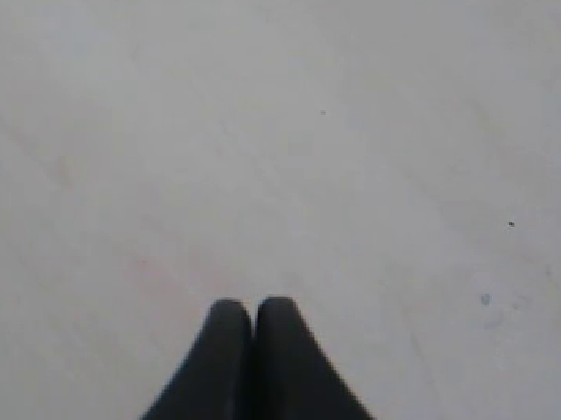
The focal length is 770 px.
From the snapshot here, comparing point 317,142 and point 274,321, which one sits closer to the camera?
point 274,321

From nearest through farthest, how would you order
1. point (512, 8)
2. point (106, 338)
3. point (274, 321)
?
point (274, 321) → point (106, 338) → point (512, 8)

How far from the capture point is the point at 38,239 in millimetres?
323

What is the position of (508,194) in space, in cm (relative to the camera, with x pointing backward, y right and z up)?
(-33.0, 9.5, 0.7)

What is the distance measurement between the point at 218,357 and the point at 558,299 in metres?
0.256

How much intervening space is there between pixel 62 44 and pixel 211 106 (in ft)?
0.237

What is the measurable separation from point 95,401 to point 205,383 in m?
0.237

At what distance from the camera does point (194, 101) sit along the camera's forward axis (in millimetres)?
334

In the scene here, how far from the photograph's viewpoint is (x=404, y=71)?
0.338 m

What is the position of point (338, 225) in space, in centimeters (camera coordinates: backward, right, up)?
(-32.6, 2.4, -0.6)

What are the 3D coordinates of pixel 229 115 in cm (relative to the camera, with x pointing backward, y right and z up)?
(-33.3, -2.2, 4.1)

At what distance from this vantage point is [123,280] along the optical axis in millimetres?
321

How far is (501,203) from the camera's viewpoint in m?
0.329

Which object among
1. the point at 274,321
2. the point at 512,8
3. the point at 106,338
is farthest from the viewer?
the point at 512,8

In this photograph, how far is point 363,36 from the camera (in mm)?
341

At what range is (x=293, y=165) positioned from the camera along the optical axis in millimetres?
330

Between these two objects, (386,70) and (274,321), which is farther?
(386,70)

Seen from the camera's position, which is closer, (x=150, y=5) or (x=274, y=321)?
(x=274, y=321)

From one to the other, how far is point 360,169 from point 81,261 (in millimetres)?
123

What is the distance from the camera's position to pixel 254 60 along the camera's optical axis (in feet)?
1.108

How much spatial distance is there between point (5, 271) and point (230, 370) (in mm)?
249

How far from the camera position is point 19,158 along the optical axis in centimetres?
32.8

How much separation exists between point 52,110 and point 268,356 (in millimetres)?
260
